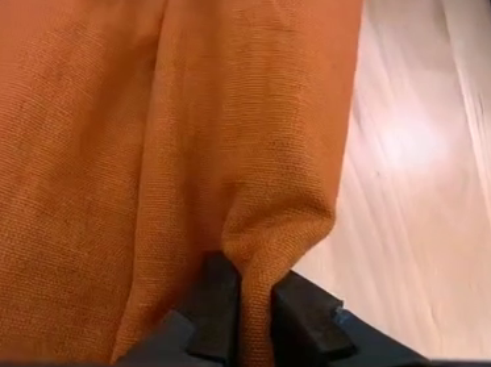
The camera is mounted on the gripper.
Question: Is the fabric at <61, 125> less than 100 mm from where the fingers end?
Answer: yes

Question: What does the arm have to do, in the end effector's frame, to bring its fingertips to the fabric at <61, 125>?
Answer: 44 mm left / 39 mm up / 5 mm forward

